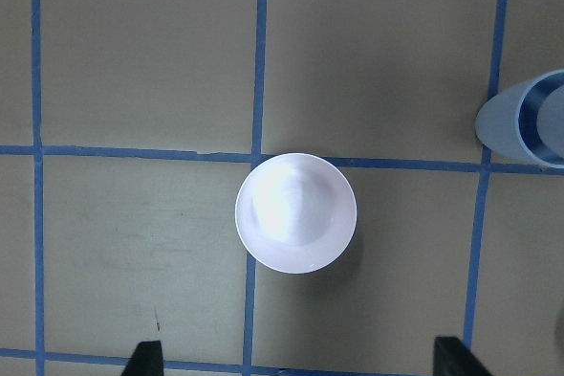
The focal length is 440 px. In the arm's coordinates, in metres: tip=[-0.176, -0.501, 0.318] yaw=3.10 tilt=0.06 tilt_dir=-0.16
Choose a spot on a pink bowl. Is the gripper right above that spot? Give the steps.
Pink bowl: pixel (295, 210)
Spot straight below the gripper: (289, 213)
Gap right in the image ≈ 0.006 m
Gap up in the image ≈ 0.003 m
Image right, in the arm's axes = (cos(yaw), sin(yaw)) = (cos(3.10), sin(3.10)) = (-0.999, 0.042)
Image up, in the arm's axes = (-sin(yaw), cos(yaw)) = (-0.042, -0.999)
Move = gap right × image right + gap up × image up = 0.006 × (-0.999, 0.042) + 0.003 × (-0.042, -0.999) = (-0.006, -0.003) m
Target = tip + move = (-0.176, -0.501) + (-0.006, -0.003) = (-0.182, -0.504) m
Distance to move = √((-0.006)² + (-0.003)²) = 0.007 m
Lined up (within 0.02 m)? 0.007 < 0.02, so yes
